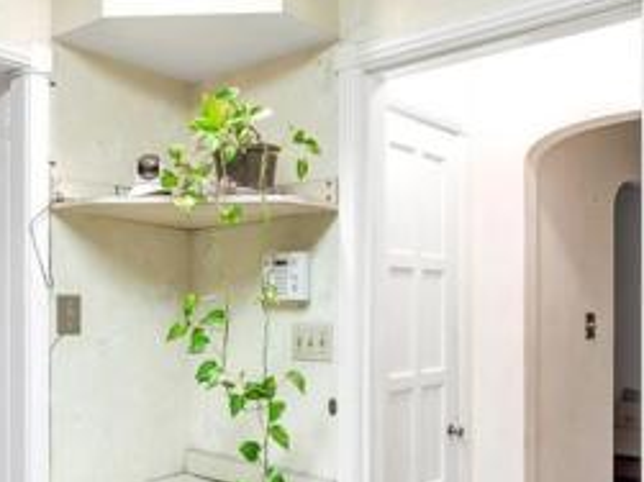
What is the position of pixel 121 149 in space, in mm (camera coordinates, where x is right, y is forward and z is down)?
(-647, 2284, -286)

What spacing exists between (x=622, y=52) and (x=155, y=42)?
168 centimetres

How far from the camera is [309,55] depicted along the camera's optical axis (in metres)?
2.21

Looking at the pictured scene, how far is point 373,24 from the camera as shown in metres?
2.08

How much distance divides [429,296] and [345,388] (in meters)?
0.76

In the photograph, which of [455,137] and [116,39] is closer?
[116,39]

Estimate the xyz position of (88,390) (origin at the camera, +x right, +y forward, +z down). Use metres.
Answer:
(-0.72, 2.11, 0.47)

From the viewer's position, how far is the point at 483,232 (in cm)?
294

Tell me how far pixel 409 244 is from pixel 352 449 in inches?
33.6

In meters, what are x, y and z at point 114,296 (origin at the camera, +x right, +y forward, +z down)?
(-0.67, 2.22, 0.18)

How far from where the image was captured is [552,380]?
9.96 ft

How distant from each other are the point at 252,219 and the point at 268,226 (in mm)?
56

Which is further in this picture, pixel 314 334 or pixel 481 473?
pixel 481 473

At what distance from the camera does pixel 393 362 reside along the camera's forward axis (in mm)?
2444

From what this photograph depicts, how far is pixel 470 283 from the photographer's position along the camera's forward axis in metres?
2.92

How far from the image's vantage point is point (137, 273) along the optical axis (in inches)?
90.4

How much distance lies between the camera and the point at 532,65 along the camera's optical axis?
2873 millimetres

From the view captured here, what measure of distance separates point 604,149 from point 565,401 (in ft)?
4.11

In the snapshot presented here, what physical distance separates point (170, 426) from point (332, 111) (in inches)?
46.4

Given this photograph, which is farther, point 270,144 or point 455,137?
point 455,137

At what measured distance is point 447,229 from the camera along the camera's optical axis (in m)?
2.80
